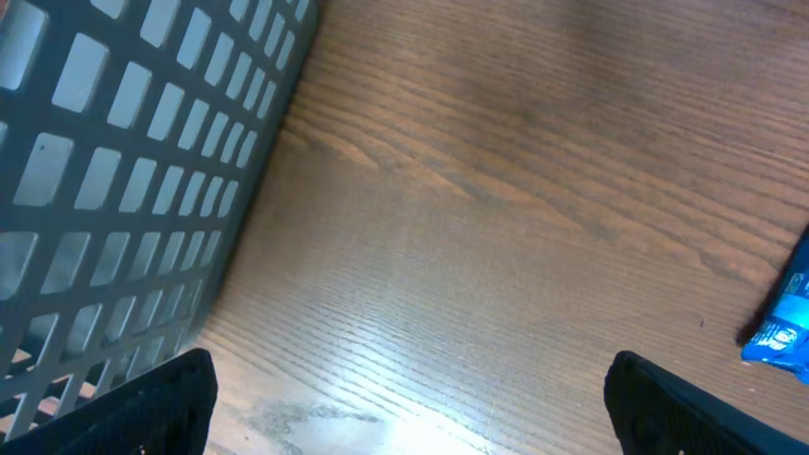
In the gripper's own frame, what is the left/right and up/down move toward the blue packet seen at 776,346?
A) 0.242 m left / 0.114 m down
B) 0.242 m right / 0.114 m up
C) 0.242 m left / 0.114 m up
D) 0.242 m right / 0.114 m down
D
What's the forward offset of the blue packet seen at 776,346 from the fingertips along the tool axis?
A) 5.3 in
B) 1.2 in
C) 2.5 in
A
